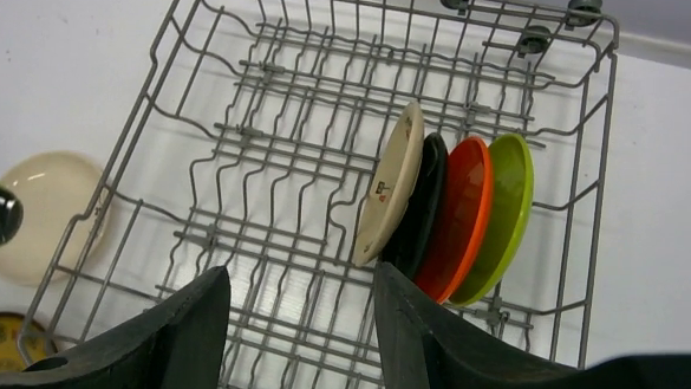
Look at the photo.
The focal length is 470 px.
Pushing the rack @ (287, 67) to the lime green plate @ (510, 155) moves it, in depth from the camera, closer
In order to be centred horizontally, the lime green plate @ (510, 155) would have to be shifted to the left.
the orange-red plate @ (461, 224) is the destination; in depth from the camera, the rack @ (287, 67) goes closer
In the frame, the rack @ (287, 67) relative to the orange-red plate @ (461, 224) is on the left.
